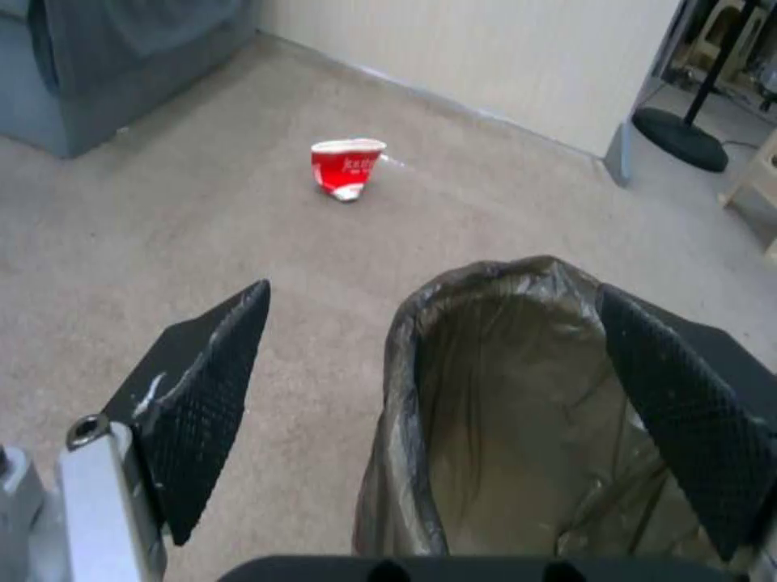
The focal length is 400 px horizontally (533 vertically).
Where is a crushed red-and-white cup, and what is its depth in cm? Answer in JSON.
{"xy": [341, 162], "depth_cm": 76.8}
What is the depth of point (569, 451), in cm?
35.1
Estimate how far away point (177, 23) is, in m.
0.77
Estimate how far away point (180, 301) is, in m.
0.54
